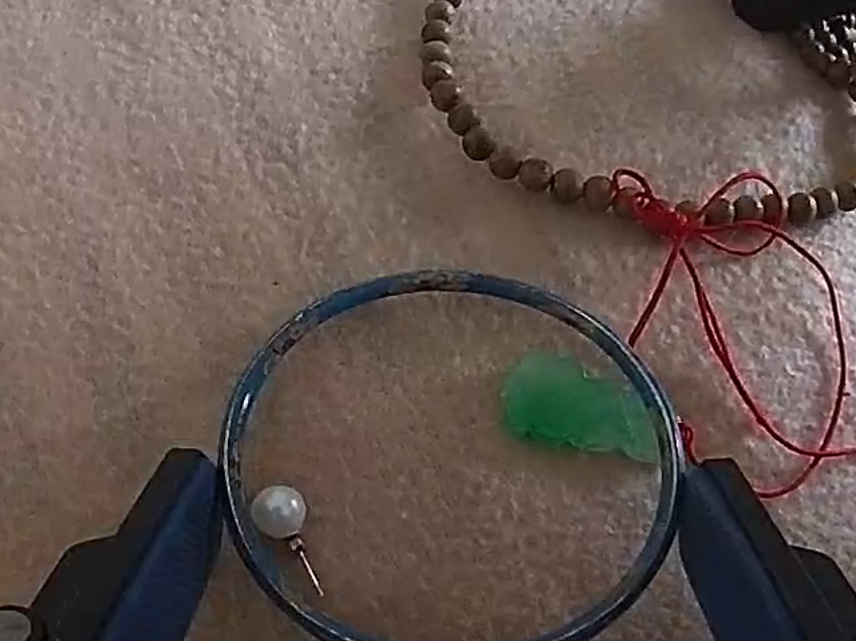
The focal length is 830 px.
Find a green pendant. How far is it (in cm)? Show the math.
Position in the image: (556, 404)
Endpoints: (503, 390), (652, 418)
Apparent size = √((652 - 503)² + (418 - 390)²) = 152 px
True size ≈ 2.7 cm
Depth = focal length · true size / apparent size = 830 · 2.7 / 152 = 14.7 cm
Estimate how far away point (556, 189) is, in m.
0.16
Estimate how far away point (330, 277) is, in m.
0.15
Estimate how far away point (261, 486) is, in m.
0.13
